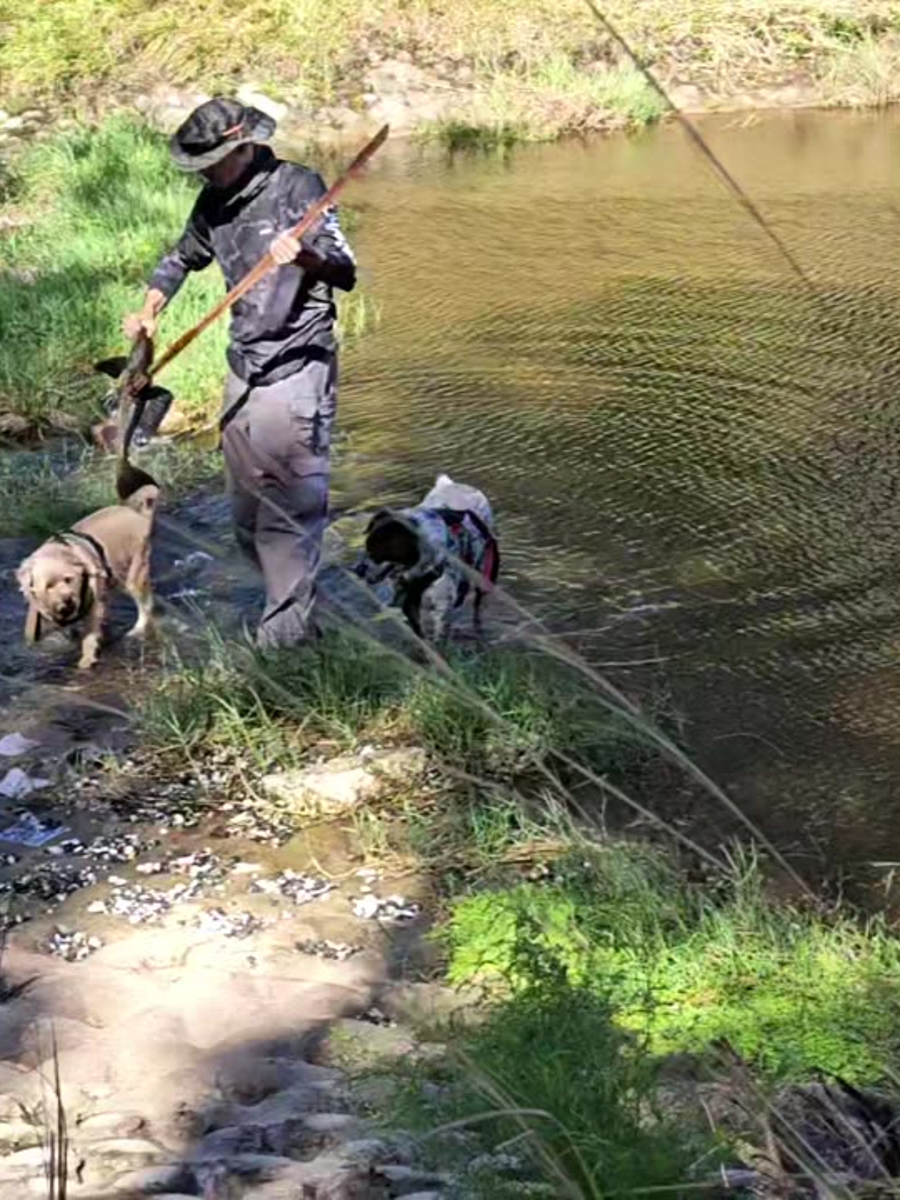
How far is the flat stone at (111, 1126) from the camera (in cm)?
411.7
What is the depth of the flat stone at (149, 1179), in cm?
374.8
